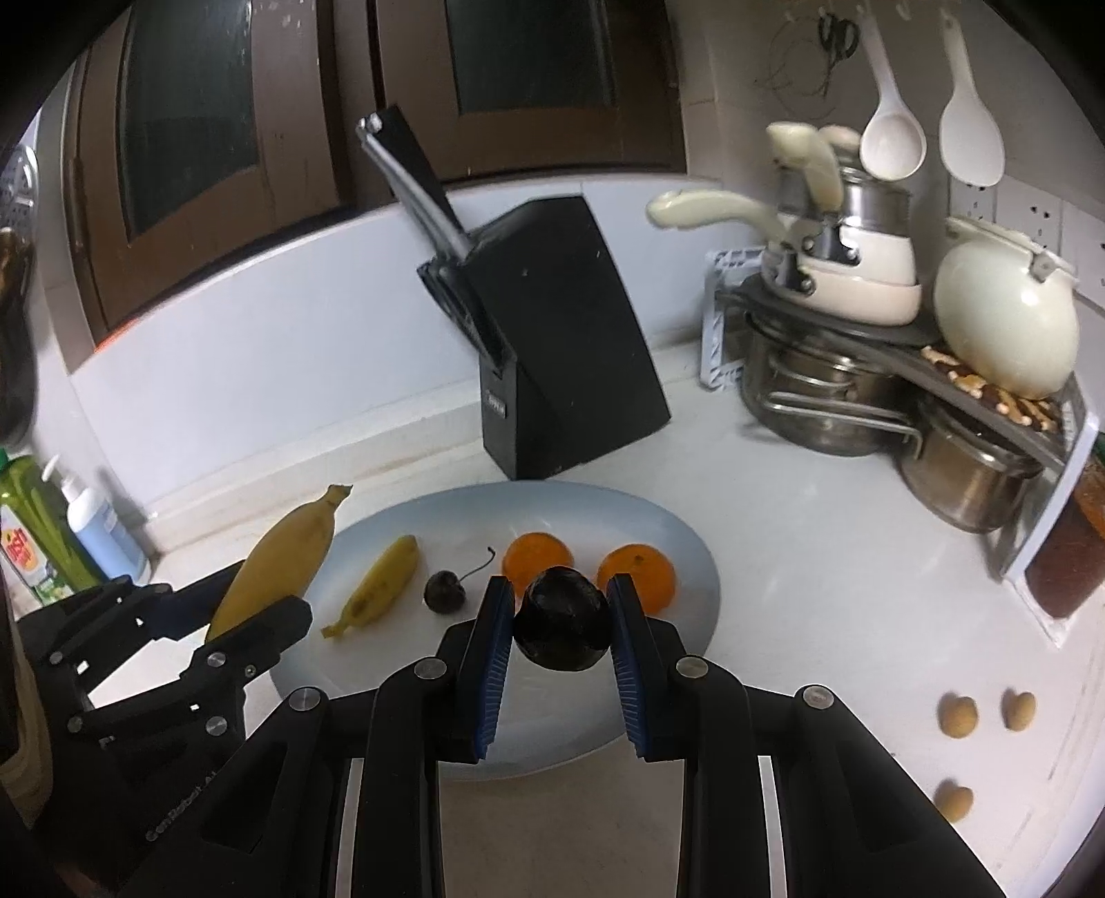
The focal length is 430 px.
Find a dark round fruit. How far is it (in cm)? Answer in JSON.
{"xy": [561, 626], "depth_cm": 10.3}
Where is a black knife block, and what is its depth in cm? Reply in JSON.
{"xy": [560, 332], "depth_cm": 30.8}
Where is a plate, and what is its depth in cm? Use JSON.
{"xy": [692, 586], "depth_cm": 25.3}
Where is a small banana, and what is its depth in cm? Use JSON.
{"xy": [377, 588], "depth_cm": 26.1}
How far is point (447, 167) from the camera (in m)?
0.34
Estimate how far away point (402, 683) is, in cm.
6.9
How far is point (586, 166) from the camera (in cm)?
39.7
